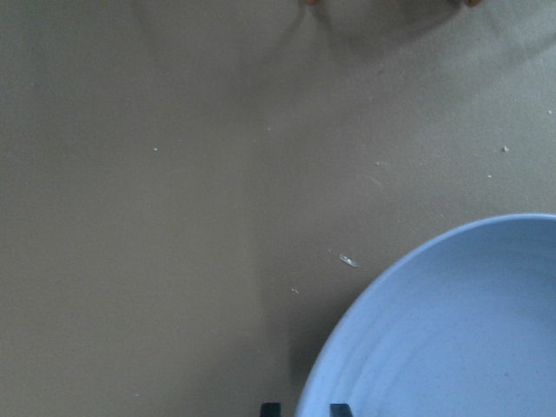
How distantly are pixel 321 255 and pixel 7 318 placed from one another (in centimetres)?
13.4

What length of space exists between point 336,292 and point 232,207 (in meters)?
0.06

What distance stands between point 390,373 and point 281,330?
0.174 feet

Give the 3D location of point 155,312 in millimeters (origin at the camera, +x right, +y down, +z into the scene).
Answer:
(-52, 43, 172)

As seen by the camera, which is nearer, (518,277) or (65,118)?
(65,118)

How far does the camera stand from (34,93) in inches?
6.80

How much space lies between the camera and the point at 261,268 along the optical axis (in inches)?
7.15

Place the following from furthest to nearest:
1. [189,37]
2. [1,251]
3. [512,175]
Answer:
1. [512,175]
2. [189,37]
3. [1,251]

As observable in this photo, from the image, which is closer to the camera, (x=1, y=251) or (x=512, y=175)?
(x=1, y=251)

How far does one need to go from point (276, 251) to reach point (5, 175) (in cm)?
11.8

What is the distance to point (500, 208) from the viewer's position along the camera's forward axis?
0.21 metres

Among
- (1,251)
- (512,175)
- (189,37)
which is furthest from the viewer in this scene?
(512,175)

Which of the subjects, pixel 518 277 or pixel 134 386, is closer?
pixel 134 386

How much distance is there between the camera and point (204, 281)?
0.18 metres

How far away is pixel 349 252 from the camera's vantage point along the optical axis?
190 millimetres

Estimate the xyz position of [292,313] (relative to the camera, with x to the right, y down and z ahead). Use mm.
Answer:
(6, 46, 182)

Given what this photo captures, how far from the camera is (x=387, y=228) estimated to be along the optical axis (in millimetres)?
194

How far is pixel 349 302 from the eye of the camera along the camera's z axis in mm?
187

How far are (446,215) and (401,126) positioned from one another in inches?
1.96

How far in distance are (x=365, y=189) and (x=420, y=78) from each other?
66 millimetres

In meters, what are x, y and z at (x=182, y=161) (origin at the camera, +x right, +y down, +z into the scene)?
(-0.043, -0.022, 0.181)

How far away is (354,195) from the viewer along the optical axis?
0.634 feet

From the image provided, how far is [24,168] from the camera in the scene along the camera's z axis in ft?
0.55
